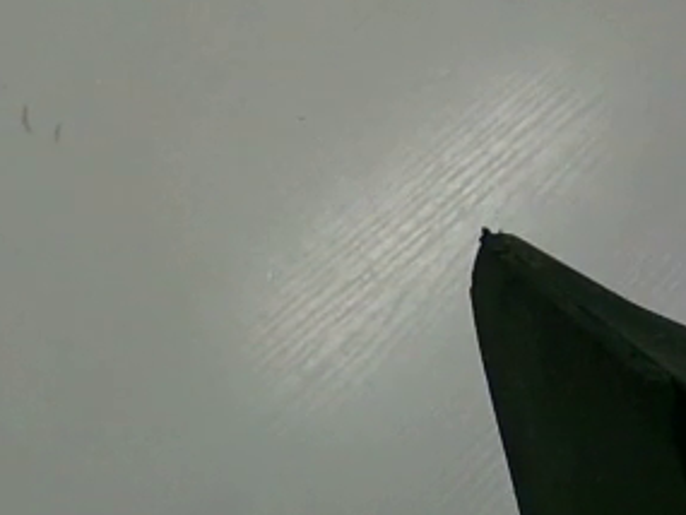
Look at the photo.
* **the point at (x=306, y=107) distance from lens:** 0.452 m.
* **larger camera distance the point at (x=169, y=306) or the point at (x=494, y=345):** The point at (x=169, y=306).
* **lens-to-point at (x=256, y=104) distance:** 0.448 m.
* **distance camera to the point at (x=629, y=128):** 0.475 m.
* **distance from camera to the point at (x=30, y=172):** 0.424 m.
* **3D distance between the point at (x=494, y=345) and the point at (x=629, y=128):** 0.360 m.
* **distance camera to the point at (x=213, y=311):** 0.425 m.
